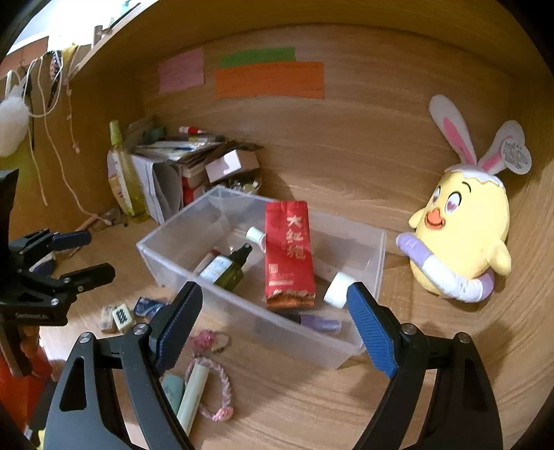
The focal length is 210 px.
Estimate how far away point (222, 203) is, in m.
0.343
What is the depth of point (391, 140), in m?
0.277
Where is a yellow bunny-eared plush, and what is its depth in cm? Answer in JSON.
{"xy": [456, 216], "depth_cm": 17.6}
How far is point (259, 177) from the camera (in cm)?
39.5
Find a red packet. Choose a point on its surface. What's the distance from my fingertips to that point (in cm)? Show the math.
Where the fingertips would meet: at (275, 288), depth ≈ 12.9 cm
Red packet: at (289, 268), depth ≈ 24.1 cm
Ahead = object depth - fingertip depth = 24.1 - 12.9 = 11.2 cm
Right of the fingertips ≈ 1.7 cm
Down from the fingertips ≈ 0.8 cm
Straight-line distance = sqrt(ahead^2 + right^2 + down^2) = sqrt(11.2^2 + 1.7^2 + 0.8^2) = 11.4 cm
